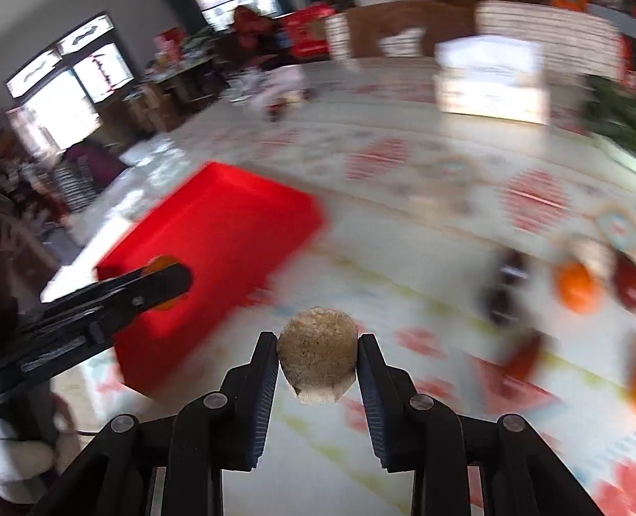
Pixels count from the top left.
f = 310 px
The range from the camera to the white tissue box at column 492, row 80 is 30 centimeters.
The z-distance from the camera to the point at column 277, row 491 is 16 centimeters.
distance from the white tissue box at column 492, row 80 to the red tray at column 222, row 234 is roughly 39 centimeters
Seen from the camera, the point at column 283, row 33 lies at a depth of 294 centimeters.
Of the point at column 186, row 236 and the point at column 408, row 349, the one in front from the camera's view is the point at column 408, row 349.
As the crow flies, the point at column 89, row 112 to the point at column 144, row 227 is 523 centimeters.
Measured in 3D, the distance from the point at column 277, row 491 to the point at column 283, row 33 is 394 centimeters.
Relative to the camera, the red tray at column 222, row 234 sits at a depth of 35 centimeters.
